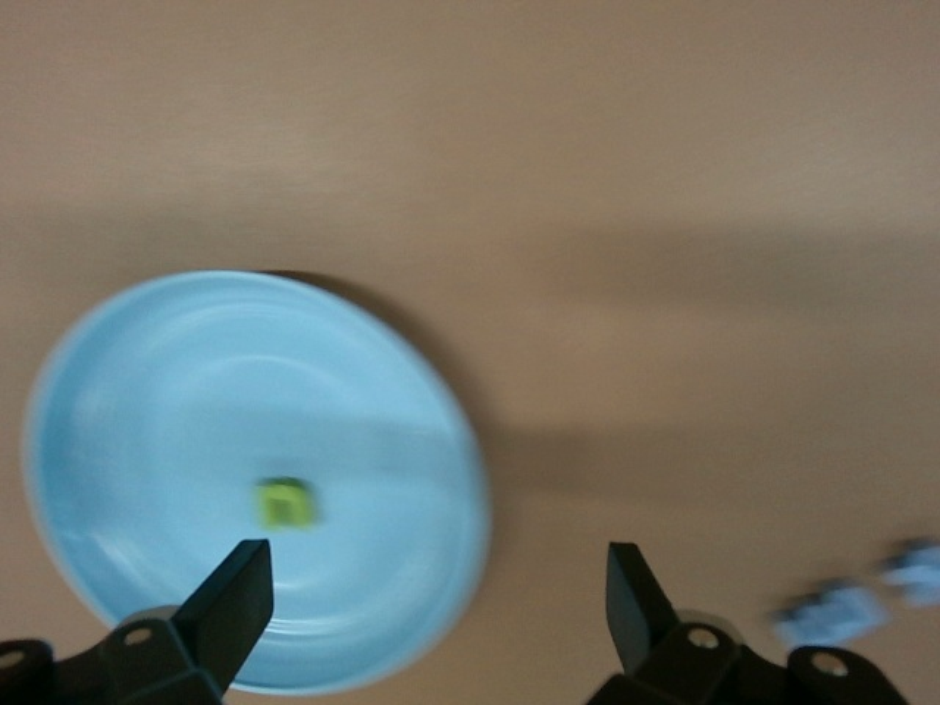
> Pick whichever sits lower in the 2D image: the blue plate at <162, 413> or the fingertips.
The fingertips.
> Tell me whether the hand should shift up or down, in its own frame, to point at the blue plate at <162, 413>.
Up.
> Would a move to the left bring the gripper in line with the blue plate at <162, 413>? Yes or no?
Yes.
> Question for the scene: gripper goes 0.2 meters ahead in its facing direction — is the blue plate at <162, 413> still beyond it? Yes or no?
No.
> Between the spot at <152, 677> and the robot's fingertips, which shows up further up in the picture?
The robot's fingertips.
